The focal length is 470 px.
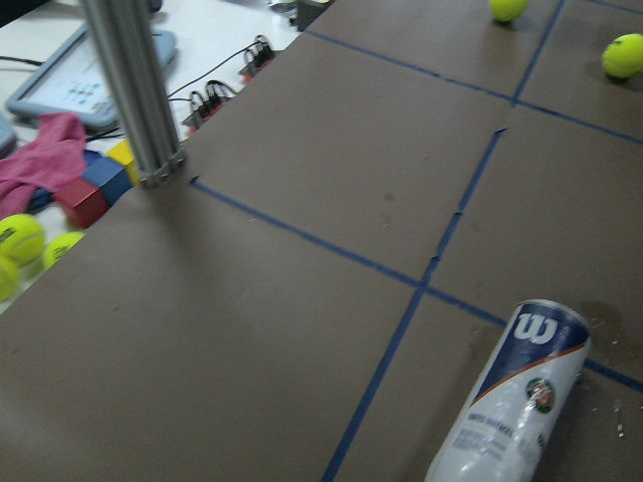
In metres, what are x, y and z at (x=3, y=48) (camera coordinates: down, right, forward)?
(-0.425, -0.693, 1.009)

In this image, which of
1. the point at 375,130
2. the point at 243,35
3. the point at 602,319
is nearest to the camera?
the point at 602,319

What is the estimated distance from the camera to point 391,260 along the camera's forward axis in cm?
57.1

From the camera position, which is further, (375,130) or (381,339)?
(375,130)

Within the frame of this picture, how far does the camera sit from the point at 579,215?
61.7 centimetres

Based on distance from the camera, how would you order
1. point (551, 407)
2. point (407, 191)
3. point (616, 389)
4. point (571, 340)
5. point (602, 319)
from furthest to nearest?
1. point (407, 191)
2. point (602, 319)
3. point (616, 389)
4. point (571, 340)
5. point (551, 407)

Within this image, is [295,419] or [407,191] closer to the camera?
[295,419]

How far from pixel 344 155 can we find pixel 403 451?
0.403 metres

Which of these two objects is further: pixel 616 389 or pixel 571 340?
pixel 616 389

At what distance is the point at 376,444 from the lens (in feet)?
1.465

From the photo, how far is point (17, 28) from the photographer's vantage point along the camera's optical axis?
1.056m

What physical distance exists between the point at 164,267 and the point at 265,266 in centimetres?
12.1

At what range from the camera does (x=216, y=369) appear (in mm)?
487

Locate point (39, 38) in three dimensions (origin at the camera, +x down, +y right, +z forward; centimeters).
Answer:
(-45.7, -62.8, 103.4)

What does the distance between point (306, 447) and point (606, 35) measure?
0.910 meters

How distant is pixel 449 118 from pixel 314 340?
426 millimetres

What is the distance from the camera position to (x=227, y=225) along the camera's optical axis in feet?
1.961

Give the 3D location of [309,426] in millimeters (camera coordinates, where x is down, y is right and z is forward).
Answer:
(178, -12, 455)

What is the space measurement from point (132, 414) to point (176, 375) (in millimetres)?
54

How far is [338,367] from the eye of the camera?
1.608ft

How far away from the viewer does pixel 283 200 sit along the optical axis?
24.60 inches

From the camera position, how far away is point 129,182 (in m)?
0.743

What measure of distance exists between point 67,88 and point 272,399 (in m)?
0.765
